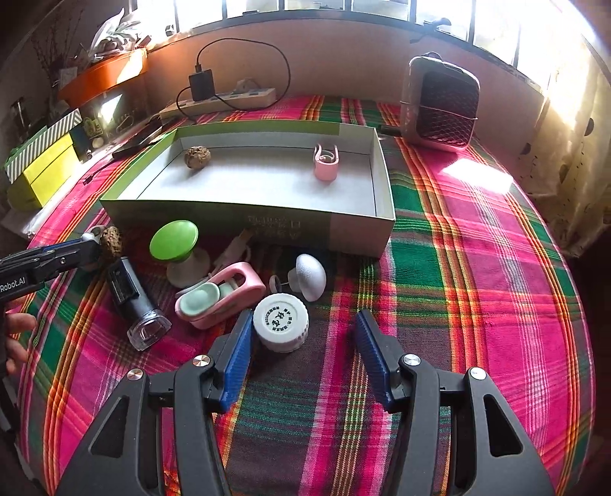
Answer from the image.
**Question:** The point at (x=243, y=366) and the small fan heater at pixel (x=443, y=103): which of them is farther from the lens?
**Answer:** The small fan heater at pixel (x=443, y=103).

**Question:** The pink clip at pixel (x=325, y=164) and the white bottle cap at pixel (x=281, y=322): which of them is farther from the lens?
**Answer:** The pink clip.

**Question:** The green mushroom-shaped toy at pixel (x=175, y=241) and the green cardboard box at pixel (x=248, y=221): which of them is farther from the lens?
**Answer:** The green cardboard box.

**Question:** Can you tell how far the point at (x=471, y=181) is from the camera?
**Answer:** Approximately 23.0 cm.

